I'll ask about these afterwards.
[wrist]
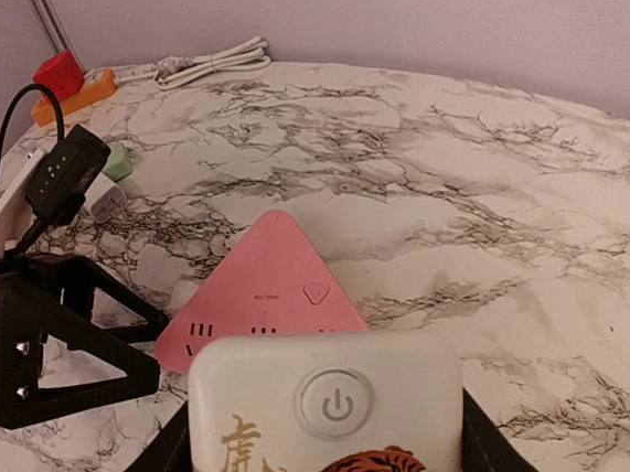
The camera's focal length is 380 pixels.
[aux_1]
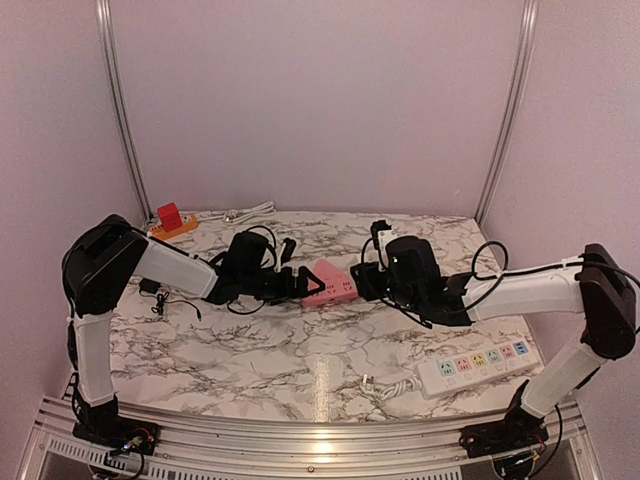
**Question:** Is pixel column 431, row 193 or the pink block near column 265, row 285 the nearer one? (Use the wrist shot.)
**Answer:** The pink block near column 265, row 285

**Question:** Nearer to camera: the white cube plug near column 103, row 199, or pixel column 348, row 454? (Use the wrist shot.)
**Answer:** Pixel column 348, row 454

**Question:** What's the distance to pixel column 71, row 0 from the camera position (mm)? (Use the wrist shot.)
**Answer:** 515 mm

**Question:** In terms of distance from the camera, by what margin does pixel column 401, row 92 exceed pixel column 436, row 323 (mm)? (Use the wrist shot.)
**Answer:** 162 mm

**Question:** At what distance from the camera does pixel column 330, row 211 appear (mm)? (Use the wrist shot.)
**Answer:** 322 mm

